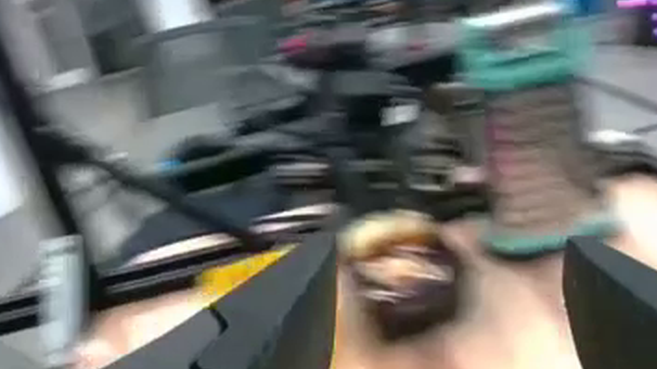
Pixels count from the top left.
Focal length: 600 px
Please determine how far apart the surface at 296,93 and the surface at 203,39 are. (Unit: feet)

Estimated: 2.9 feet.

How much extra depth does the surface at 203,39 have over the surface at 186,262 in feet?

Around 4.1 feet, I think.

Give me the depth of the surface at 28,12. (Unit: feet)

16.3 feet from the camera.

whether the surface at 127,6 is farther from the viewer than the surface at 271,110

Yes

What's the depth of the surface at 296,93 in this frame in feet?

4.4 feet or so.

Can you tell if the surface at 182,232 is more than 6 feet away from the camera?

No

